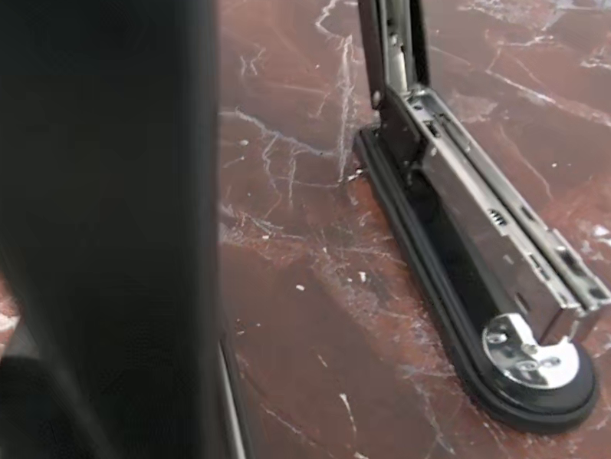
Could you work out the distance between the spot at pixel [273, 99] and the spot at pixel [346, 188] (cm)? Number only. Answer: 8.3
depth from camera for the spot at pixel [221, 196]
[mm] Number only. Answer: 255
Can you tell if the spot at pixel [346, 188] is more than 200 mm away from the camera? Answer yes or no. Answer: yes
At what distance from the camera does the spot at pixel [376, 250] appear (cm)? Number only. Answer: 22.9
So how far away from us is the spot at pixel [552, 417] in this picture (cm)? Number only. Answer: 17.1
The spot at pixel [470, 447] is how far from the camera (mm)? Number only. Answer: 169
